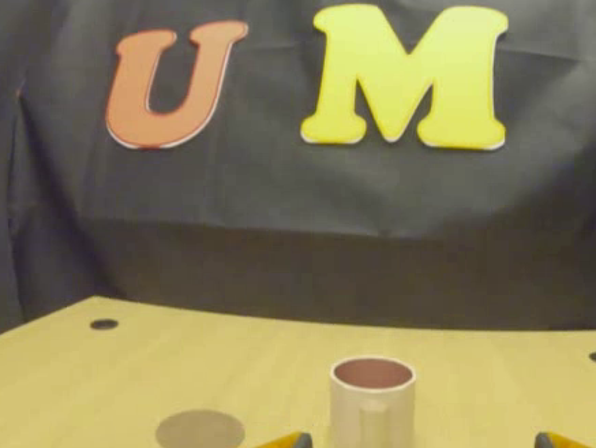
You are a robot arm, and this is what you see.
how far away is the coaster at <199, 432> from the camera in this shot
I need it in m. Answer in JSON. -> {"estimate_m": 0.382}
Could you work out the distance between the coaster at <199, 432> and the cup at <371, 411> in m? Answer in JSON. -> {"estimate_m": 0.200}
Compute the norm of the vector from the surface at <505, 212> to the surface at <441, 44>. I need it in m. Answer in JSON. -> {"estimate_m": 0.350}
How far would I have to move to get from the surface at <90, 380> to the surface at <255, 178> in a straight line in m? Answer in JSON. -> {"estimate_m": 0.453}
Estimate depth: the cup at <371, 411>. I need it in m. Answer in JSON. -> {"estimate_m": 0.282}
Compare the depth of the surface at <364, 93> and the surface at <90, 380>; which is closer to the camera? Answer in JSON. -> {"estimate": "surface at <90, 380>"}
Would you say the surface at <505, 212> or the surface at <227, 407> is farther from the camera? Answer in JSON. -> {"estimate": "surface at <505, 212>"}
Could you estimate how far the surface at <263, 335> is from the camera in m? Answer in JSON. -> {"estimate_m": 0.653}
